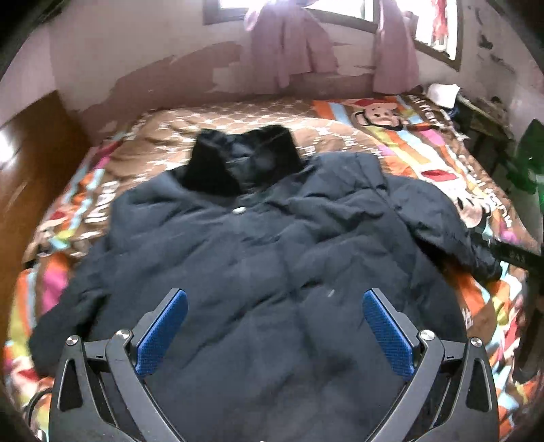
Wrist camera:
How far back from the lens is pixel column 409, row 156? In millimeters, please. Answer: 591 millimeters.
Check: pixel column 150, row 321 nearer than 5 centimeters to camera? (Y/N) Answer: N.
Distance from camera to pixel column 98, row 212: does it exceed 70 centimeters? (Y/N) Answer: N.
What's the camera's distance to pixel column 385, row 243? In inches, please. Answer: 10.2 inches.
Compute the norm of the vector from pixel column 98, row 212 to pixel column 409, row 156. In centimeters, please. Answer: 98.6 centimeters.
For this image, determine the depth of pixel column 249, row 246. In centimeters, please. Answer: 29.7 centimeters.
